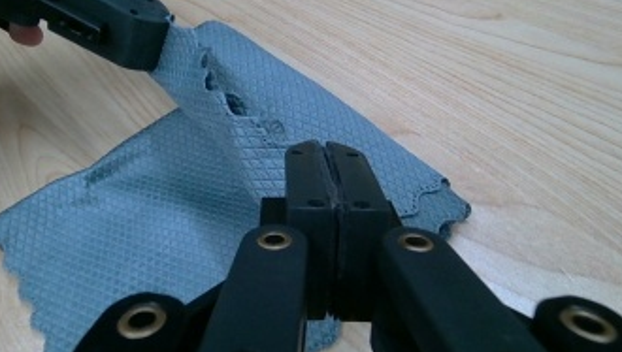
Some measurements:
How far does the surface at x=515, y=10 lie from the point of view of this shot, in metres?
0.224 m
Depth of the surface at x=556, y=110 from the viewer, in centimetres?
18.2 cm
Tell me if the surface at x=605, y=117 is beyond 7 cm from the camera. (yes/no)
Yes
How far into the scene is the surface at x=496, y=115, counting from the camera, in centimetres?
18.3 cm
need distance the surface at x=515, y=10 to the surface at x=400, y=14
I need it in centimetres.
6.0 cm
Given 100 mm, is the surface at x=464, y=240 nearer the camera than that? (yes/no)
No
